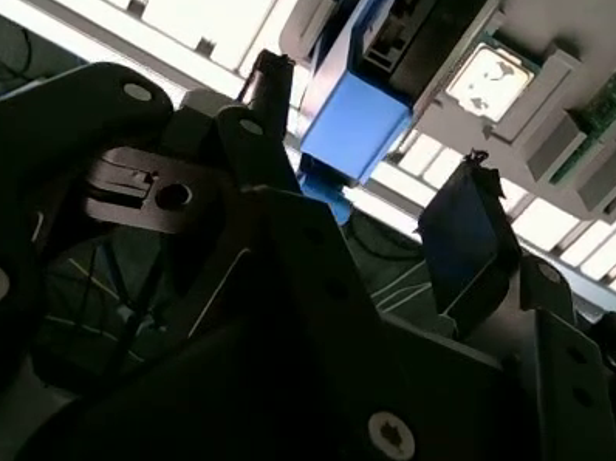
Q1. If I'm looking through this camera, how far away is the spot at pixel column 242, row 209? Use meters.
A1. 0.095 meters

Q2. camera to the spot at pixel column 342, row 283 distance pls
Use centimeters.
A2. 8.3 centimeters

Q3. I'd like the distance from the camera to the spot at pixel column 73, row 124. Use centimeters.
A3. 8.9 centimeters

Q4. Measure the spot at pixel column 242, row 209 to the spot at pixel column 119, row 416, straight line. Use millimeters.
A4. 39 millimeters

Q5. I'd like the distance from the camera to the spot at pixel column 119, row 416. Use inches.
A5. 2.5 inches

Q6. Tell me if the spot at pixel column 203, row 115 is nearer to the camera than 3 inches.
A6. No

